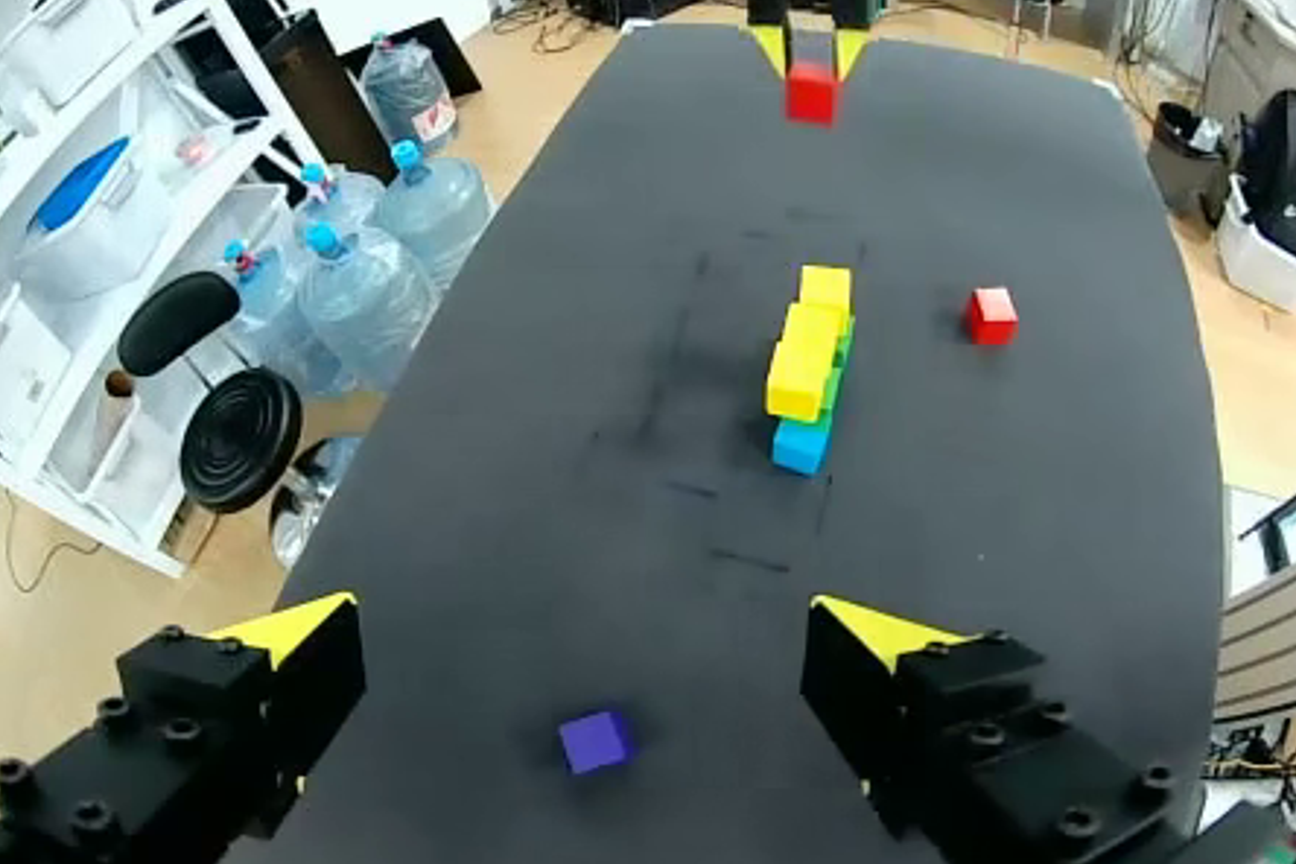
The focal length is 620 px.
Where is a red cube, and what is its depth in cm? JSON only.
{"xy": [990, 310], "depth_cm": 36.7}
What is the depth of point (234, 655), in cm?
7.0
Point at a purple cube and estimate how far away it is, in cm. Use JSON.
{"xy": [594, 739], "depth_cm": 29.1}
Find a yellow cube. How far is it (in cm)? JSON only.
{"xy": [801, 366], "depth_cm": 31.9}
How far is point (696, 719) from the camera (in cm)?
31.0
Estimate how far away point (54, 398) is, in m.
0.951
